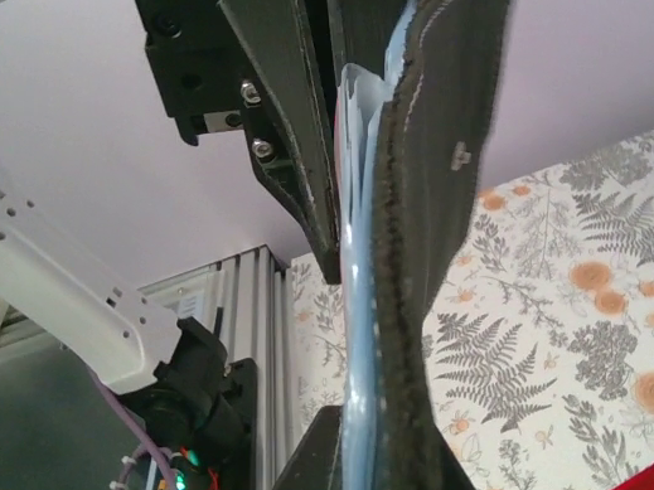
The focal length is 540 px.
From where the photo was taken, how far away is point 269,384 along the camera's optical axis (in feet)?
1.941

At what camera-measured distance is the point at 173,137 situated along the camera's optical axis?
68.5cm

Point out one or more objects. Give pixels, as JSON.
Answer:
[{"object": "card holder", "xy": [445, 188]}]

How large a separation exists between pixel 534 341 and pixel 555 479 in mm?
135

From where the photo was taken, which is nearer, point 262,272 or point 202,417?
point 202,417

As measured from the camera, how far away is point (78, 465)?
60.5 centimetres

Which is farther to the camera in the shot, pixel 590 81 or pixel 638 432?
pixel 590 81

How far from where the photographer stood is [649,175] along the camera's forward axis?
2.011ft

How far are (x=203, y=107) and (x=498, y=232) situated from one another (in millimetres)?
519

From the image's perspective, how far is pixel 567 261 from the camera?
22.17 inches

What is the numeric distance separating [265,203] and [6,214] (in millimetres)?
400

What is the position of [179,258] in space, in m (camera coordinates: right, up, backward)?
(-0.210, -0.020, -0.796)

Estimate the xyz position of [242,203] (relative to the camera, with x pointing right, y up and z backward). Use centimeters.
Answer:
(-11.4, 5.7, -74.9)

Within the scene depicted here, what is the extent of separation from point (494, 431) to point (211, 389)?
0.810ft

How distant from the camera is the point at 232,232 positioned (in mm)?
778

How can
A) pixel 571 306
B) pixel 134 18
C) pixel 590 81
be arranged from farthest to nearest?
1. pixel 590 81
2. pixel 134 18
3. pixel 571 306

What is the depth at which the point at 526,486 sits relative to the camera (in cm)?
41.2

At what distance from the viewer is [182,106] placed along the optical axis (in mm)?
180
